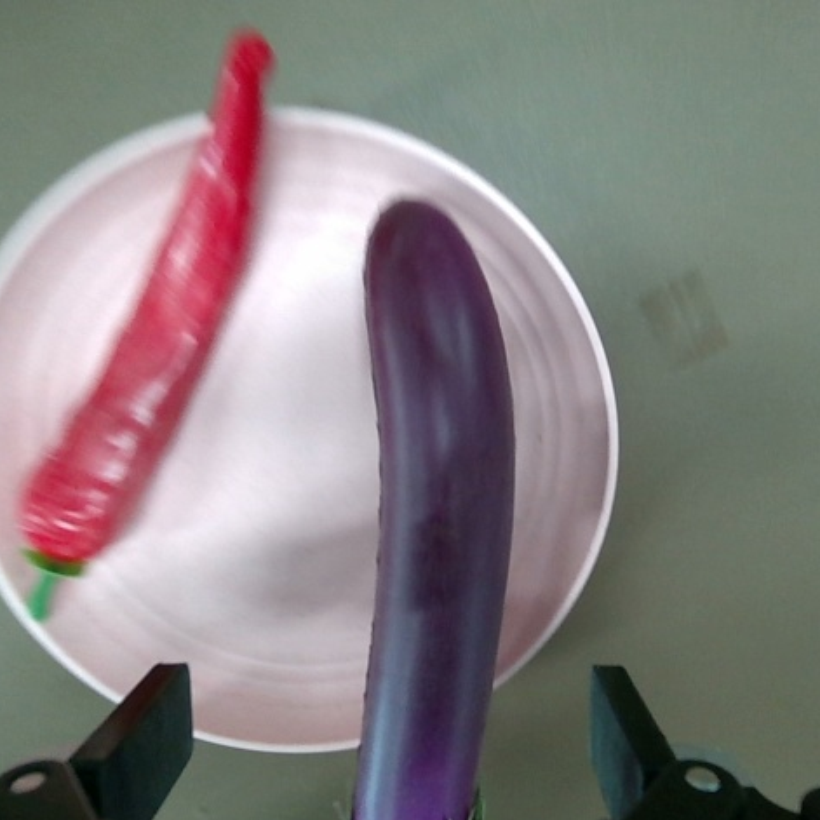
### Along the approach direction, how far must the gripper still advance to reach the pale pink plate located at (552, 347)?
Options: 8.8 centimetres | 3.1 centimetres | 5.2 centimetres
5.2 centimetres

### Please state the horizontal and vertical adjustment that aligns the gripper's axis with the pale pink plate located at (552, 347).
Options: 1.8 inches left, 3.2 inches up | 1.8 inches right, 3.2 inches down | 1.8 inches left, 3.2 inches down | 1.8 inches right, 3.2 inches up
1.8 inches right, 3.2 inches up

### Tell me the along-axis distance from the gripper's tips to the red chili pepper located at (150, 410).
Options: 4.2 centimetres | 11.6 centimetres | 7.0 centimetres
4.2 centimetres

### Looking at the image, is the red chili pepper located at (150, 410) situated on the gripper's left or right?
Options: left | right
left

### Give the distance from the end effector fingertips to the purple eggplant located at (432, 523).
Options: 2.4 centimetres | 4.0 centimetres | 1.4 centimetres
4.0 centimetres

